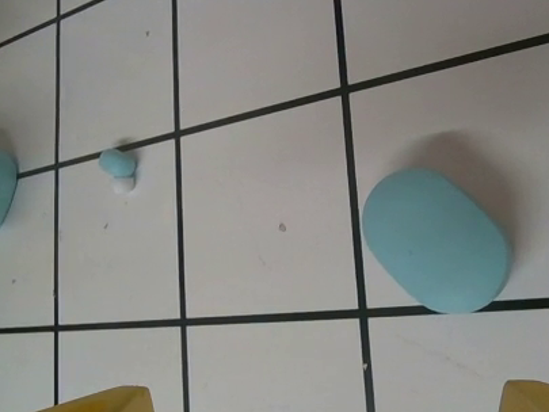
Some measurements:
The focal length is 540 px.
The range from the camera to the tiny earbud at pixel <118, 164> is 300 millimeters.
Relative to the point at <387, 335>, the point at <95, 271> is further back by 98 millimeters.
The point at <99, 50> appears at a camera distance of 337 millimeters.
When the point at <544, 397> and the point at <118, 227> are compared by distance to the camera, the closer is the point at <544, 397>.
